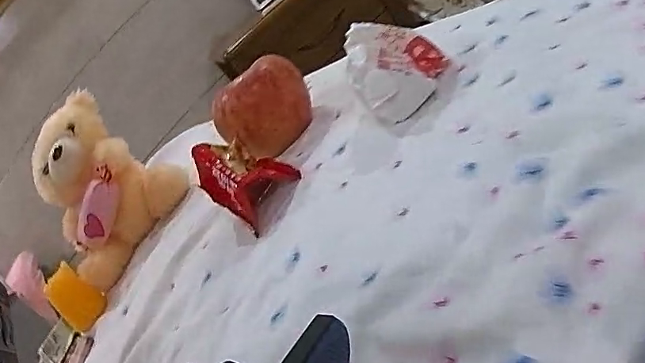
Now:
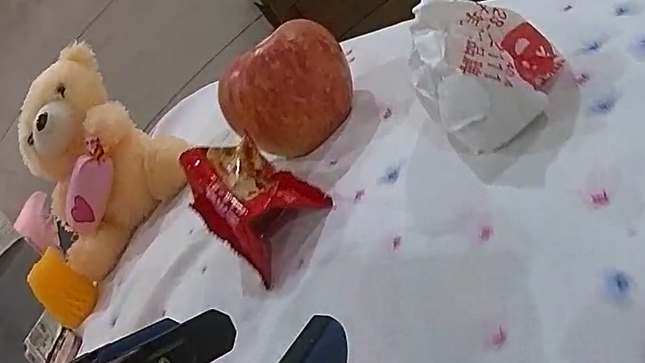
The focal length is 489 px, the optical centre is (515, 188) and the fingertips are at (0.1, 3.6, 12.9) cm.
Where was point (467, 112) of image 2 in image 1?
[382, 93]
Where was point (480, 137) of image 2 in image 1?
[393, 110]
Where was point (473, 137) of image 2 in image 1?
[389, 111]
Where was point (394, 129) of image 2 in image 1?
[342, 123]
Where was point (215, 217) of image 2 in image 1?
[218, 189]
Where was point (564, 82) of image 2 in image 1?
[450, 72]
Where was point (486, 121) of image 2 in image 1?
[396, 98]
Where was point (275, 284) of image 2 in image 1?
[262, 234]
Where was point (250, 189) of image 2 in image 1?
[242, 171]
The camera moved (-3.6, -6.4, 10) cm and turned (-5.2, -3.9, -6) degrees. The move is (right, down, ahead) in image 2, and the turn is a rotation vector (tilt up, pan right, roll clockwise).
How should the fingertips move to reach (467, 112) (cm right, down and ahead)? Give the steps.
Same point in image 1: (382, 93)
Lens distortion: too large to triangulate
Depth ~ 19.7 cm
Right of the camera = (x - centre x) * depth / focal length = (467 - 515) * 19.7 / 489 = -1.9 cm
Down from the camera = (y - centre y) * depth / focal length = (112 - 188) * 19.7 / 489 = -3.1 cm
Offset = (right, down, depth) - fingertips = (-1.9, -3.1, 19.7) - (0.1, 3.6, 12.9) = (-2.0, -6.7, 6.8) cm
If I closed now, would that point be between the fingertips? no
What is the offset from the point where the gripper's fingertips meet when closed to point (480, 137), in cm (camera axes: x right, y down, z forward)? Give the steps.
Same point in image 1: (393, 110)
Lens distortion: small
Without the rotation = (393, 110) rotated by (5.2, 3.9, 6) degrees = (437, 54)
Shift in y = 54 - 137 = -83 px
Pixels from centre = 54 - 188 = -134 px
Depth = (focal length * move down - pixels from centre * move ahead) / shift = (489 * (-6.4) - (-134) * 10) / (-83) = (-3129.6 - (-1340)) / (-83) = -1789.6 / (-83) = 21.6 cm
Right of the camera = (x - centre x) * depth / focal length = (480 - 515) * 21.6 / 489 = -1.5 cm
Down from the camera = (y - centre y) * depth / focal length = (137 - 188) * 21.6 / 489 = -2.3 cm
Offset = (right, down, depth) - fingertips = (-1.5, -2.3, 21.6) - (0.1, 3.6, 12.9) = (-1.6, -5.9, 8.7) cm
If I closed now, would that point be between the fingertips? no
